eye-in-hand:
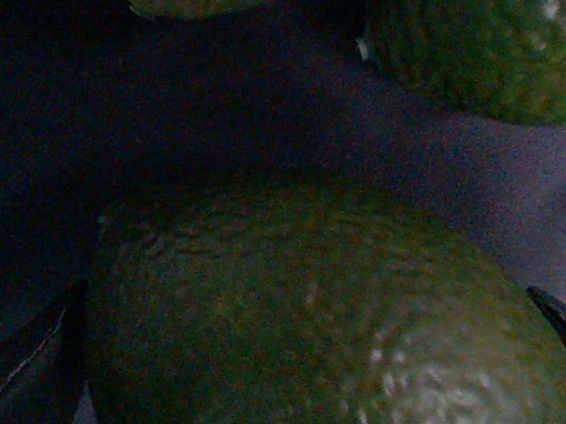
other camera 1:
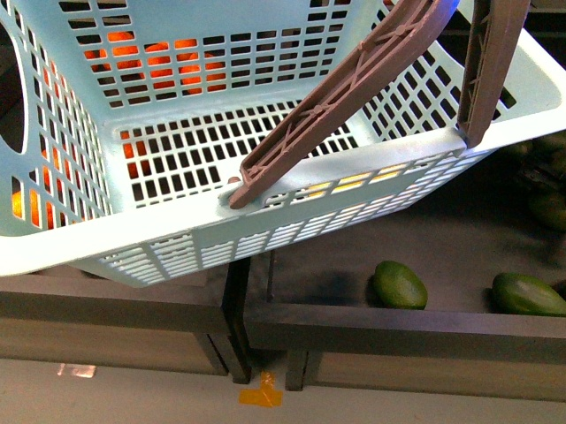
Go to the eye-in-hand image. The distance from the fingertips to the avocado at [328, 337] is 0.039 m.
